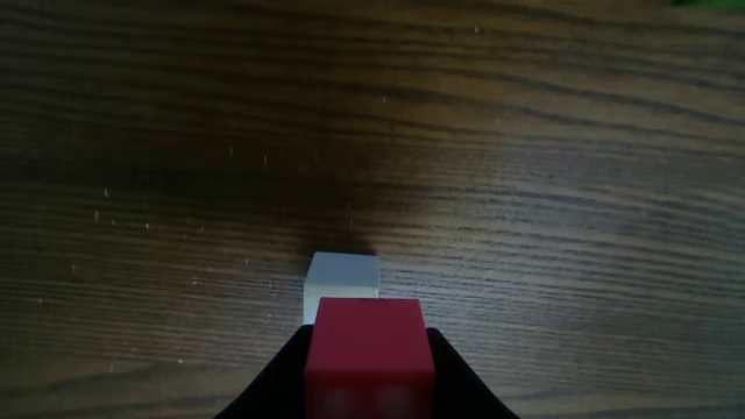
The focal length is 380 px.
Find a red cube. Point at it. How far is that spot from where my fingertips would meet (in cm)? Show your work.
Where the fingertips would meet: at (365, 349), depth ≈ 9.6 cm
Red cube: at (368, 364), depth ≈ 7.7 cm
Forward = object depth - fingertip depth = 7.7 - 9.6 = -1.9 cm
Right of the fingertips ≈ 0.1 cm
Down from the fingertips ≈ -0.4 cm
Distance = √(forward² + right² + down²) = √((-1.9)² + 0.1² + (-0.4)²) = 1.9 cm
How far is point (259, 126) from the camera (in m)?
0.14
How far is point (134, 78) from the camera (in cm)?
13.5
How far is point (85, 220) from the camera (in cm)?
15.1
